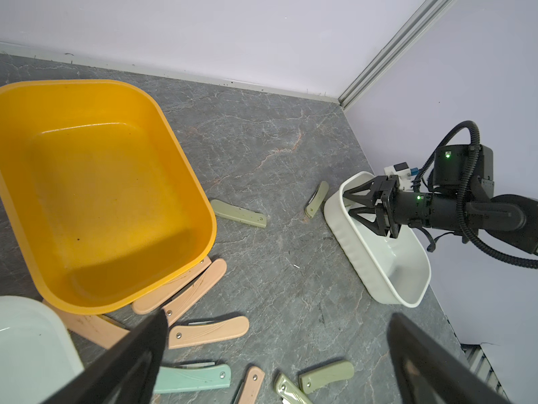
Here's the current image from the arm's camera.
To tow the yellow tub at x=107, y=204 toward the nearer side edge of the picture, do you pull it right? no
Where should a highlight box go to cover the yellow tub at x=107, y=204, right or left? left
